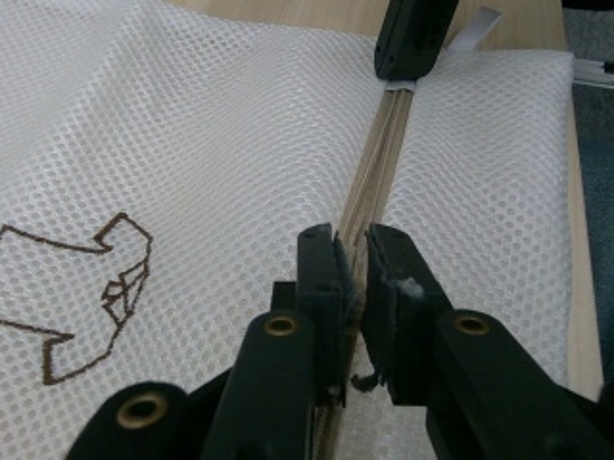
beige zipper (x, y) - x=380, y=163
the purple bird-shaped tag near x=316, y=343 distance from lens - not in frame
